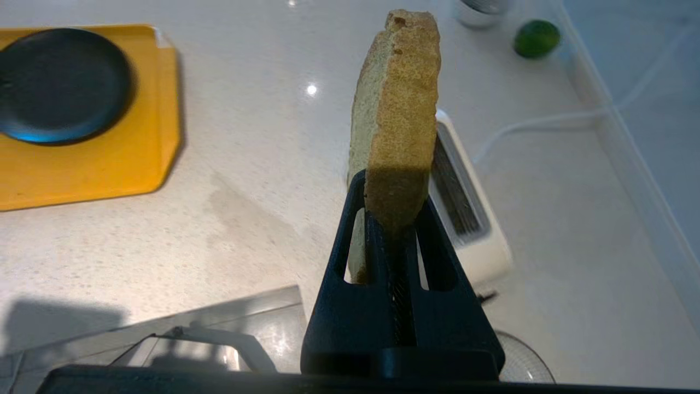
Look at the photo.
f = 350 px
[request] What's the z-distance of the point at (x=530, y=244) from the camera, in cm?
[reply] 56.8 centimeters or so.
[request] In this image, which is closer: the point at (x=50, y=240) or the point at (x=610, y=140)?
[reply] Pretty sure it's the point at (x=50, y=240).
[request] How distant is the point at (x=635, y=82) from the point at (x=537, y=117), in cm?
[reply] About 15.5 centimeters, straight-line.
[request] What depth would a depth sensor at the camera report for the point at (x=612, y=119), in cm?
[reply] About 63.0 centimeters from the camera.
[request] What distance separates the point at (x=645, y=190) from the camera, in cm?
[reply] The depth is 59.4 centimeters.
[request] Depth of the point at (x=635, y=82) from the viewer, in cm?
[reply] 59.1 centimeters from the camera.
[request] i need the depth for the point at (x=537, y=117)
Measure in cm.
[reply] Maybe 65.5 centimeters.
